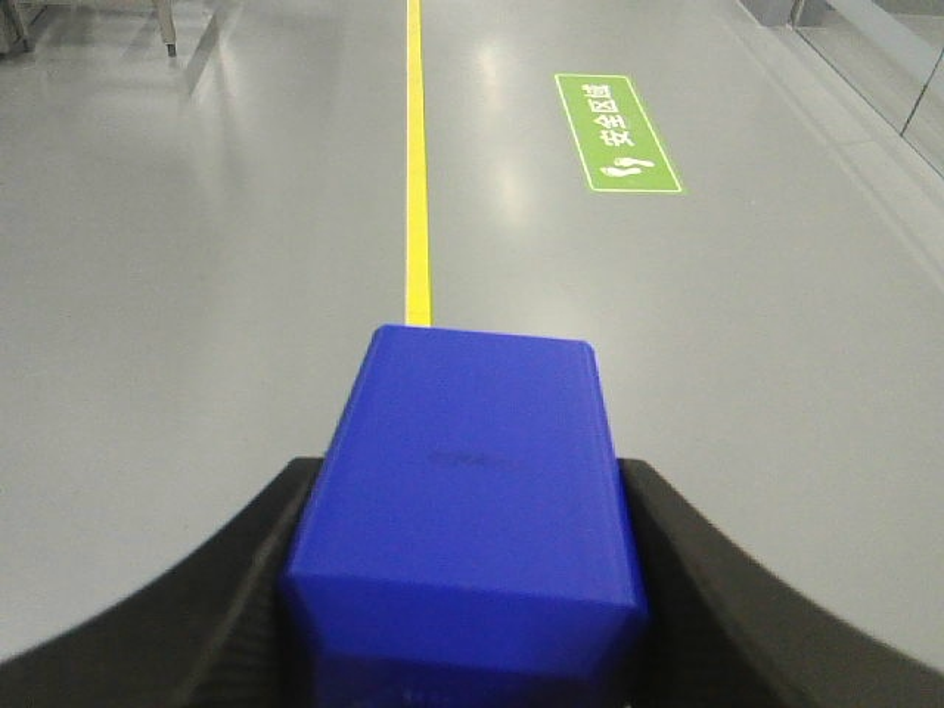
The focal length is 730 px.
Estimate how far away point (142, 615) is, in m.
0.08
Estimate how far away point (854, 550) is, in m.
1.27
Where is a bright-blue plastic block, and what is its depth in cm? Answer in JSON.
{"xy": [463, 567], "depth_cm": 9.6}
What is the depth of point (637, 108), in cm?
248.8
